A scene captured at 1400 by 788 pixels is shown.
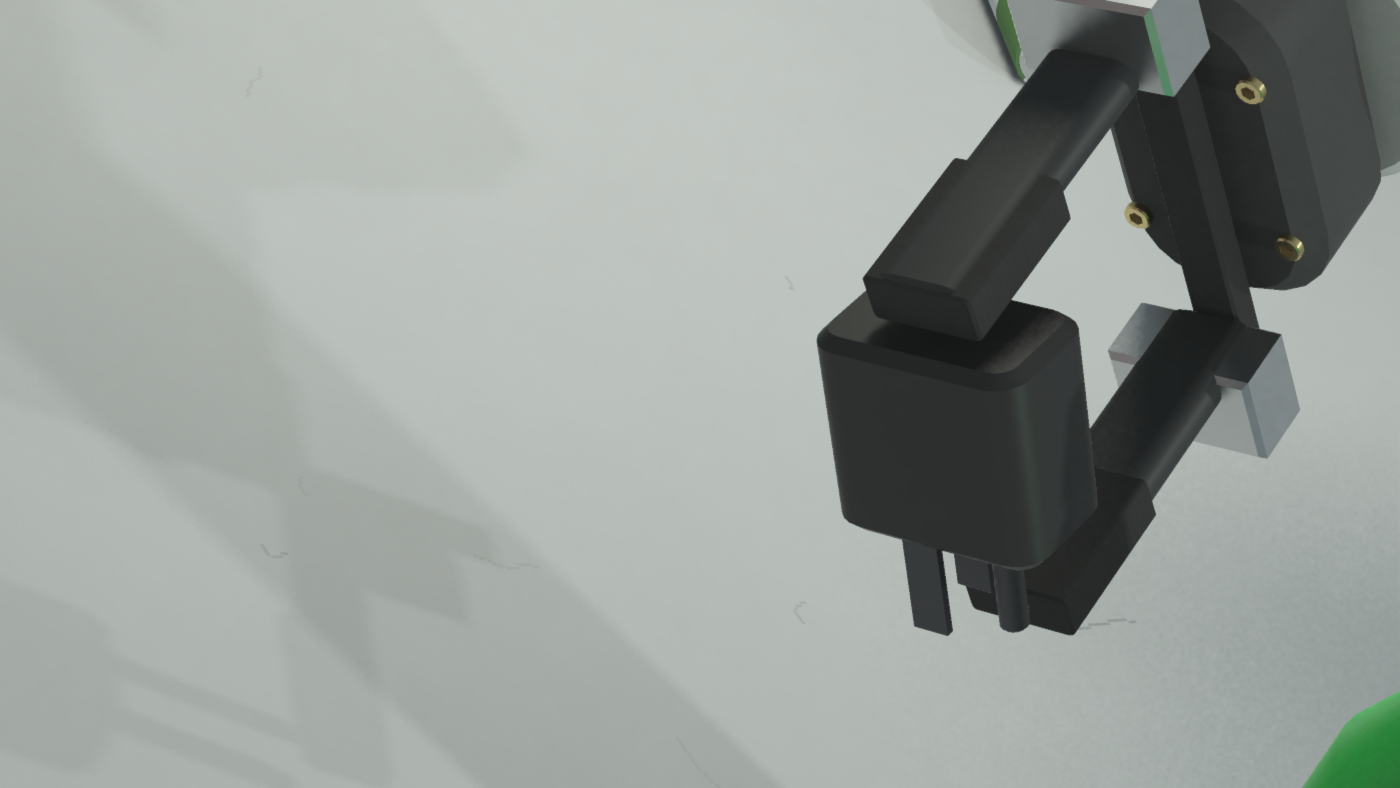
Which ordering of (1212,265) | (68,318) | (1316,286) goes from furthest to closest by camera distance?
1. (1316,286)
2. (68,318)
3. (1212,265)

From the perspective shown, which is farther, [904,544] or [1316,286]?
[1316,286]

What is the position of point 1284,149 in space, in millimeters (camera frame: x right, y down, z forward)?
(93, -39, 670)

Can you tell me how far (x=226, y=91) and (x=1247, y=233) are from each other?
9.35 inches

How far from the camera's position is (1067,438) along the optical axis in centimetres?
62.7

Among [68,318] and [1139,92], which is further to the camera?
[68,318]

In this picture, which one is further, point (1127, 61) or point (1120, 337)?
point (1120, 337)

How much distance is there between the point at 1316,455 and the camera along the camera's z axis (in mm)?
907

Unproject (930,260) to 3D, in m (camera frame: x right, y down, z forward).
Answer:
(0.034, -0.020, 0.620)

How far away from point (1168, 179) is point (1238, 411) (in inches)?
1.60

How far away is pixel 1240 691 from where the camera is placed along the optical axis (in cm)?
81.8

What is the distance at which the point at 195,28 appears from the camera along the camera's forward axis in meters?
0.848

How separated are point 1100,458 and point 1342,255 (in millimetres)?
325

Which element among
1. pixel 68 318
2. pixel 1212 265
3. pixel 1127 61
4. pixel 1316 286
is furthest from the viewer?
pixel 1316 286

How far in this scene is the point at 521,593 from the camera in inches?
29.24

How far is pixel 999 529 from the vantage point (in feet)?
2.055

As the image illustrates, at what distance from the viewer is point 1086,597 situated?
661 millimetres

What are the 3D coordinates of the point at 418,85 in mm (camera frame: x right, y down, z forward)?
(-58, -64, 868)

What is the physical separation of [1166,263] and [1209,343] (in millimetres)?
259

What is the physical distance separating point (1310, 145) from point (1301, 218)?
1.4 centimetres

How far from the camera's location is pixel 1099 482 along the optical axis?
0.672 meters

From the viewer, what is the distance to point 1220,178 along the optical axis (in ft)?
2.230

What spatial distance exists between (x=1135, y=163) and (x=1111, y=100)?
0.174ft
